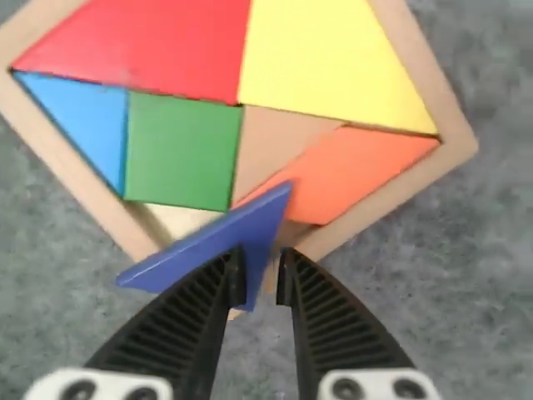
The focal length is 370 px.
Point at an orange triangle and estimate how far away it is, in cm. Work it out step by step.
Pixel: (351, 171)
Endpoints: (316, 143), (358, 201)
Apparent size = sqrt((358 - 316)^2 + (201 - 143)^2) = 72 px
True size: about 2.6 cm
Distance = focal length * true size / apparent size = 370 * 2.6 / 72 = 13.4 cm
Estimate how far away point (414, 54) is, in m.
0.12
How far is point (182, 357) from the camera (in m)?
0.08
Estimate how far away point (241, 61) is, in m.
0.12
